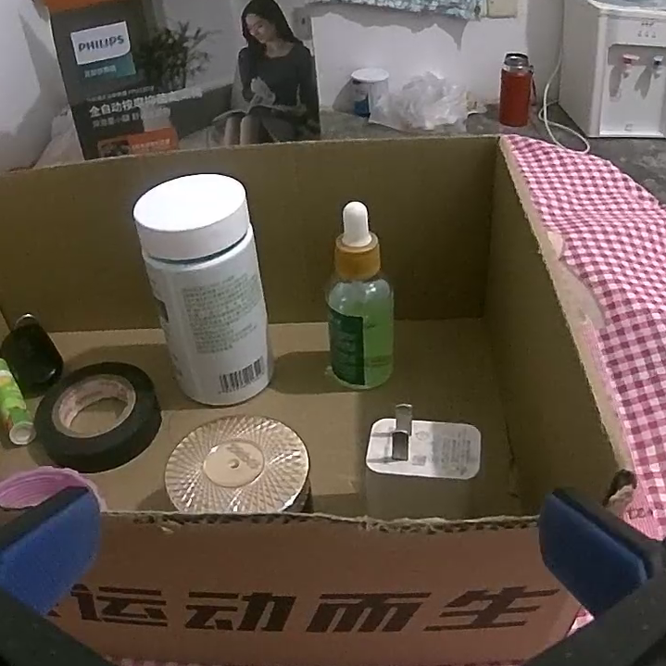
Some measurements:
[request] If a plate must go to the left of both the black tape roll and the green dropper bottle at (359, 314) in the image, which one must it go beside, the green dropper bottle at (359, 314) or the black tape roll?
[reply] the black tape roll
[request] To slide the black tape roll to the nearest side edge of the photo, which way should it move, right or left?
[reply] left
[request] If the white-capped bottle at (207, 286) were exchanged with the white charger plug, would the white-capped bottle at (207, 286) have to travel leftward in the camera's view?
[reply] no
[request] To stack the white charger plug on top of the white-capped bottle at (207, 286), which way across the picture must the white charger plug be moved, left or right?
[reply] left
